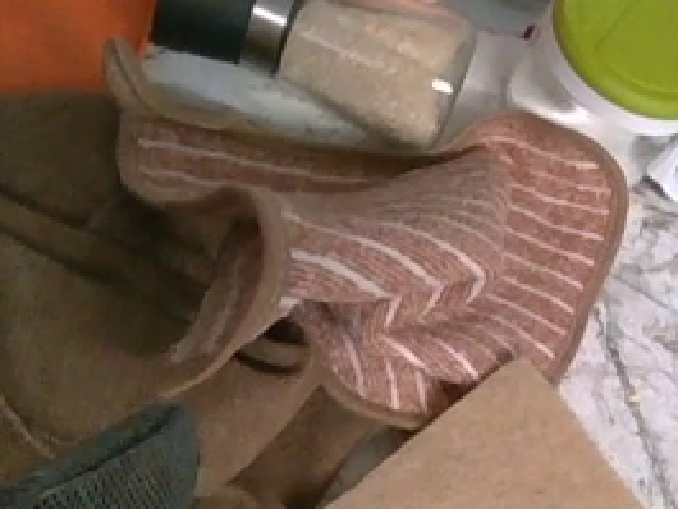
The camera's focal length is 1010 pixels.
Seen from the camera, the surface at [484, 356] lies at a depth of 40.1 cm.
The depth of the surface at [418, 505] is 36.4 cm.
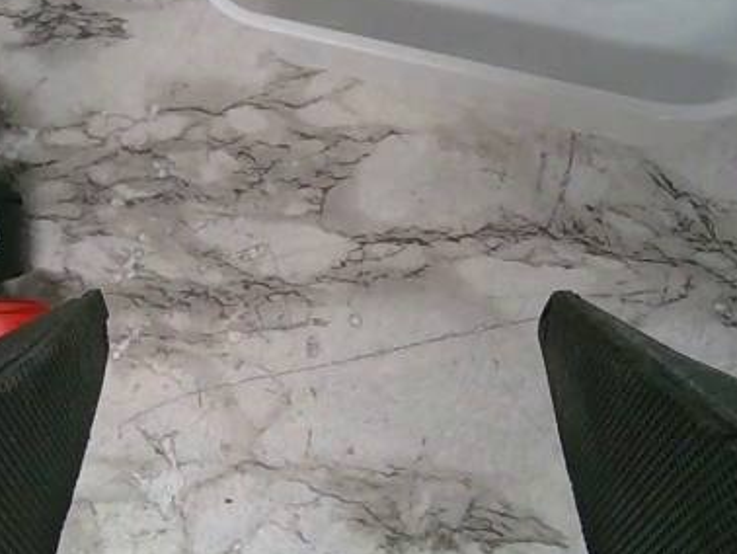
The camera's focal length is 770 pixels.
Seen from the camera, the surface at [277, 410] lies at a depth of 33.1 cm.
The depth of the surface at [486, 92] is 31.6 cm.
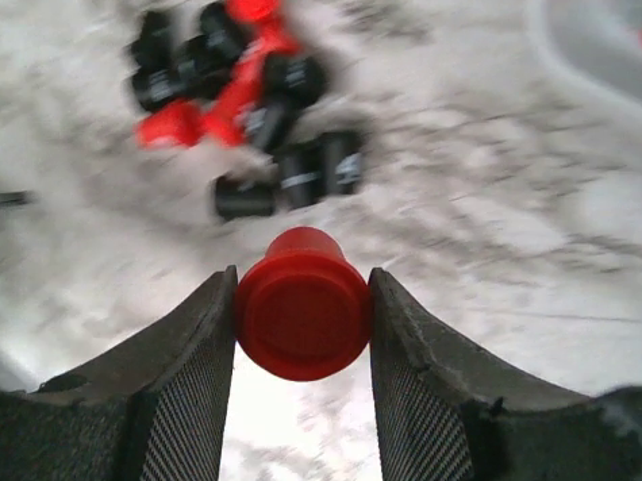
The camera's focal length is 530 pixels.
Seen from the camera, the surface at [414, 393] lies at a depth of 7.9 cm.
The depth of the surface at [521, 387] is 7.3 cm.
